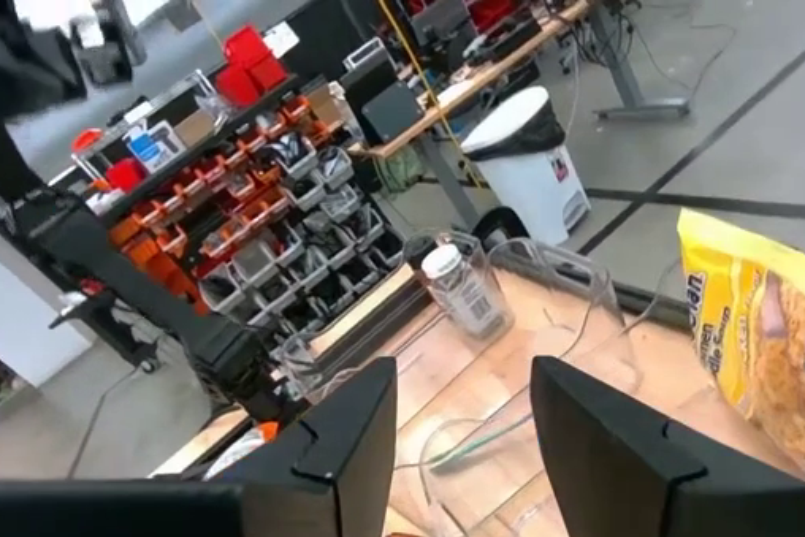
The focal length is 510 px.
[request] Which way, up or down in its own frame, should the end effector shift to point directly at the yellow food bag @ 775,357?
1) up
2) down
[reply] 2
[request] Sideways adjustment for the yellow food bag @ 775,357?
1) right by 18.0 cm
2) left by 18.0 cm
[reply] 1
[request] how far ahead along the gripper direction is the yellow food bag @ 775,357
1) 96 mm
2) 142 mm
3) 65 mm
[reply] 2
